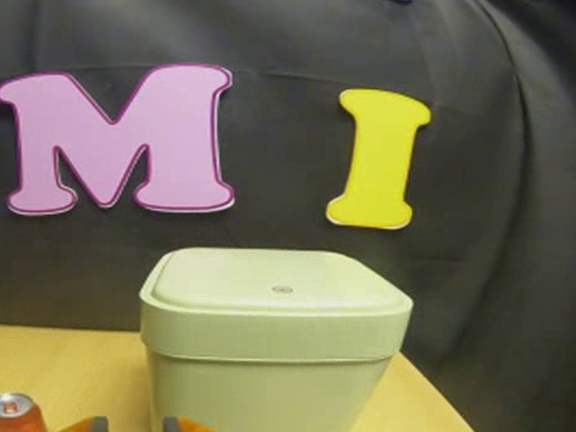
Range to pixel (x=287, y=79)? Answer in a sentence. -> It's 23.3 inches away.
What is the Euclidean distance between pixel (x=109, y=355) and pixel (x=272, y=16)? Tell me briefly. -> About 29.7 inches.
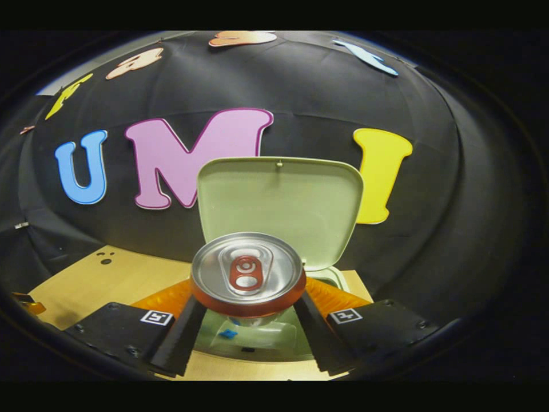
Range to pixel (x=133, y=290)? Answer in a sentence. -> It's 16.0 inches away.
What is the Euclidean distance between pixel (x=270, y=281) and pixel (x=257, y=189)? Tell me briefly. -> About 5.9 inches.
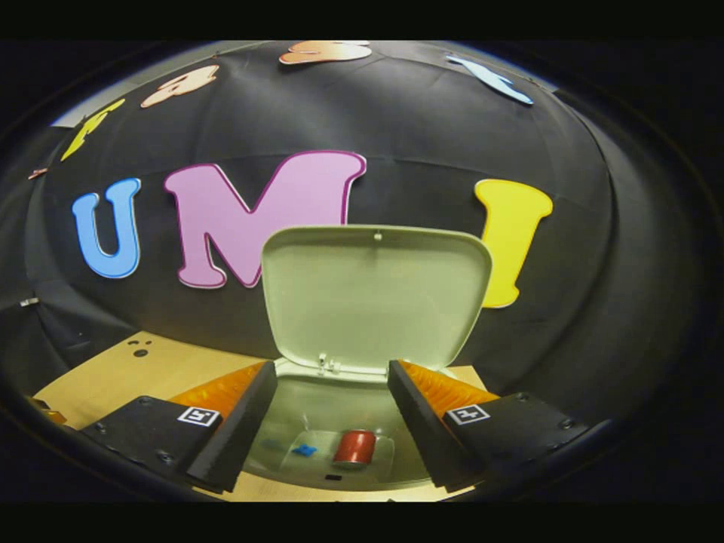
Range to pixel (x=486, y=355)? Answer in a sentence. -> It's 21.5 inches away.
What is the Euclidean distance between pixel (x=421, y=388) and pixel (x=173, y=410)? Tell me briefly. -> About 4.6 inches.
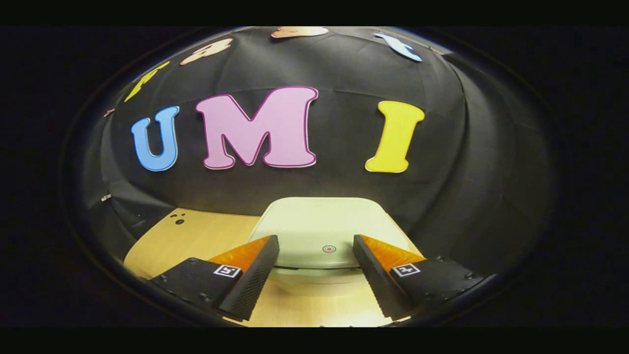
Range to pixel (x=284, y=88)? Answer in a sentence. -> It's 13.2 inches away.
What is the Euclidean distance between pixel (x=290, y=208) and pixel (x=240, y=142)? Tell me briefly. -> About 11.2 inches.
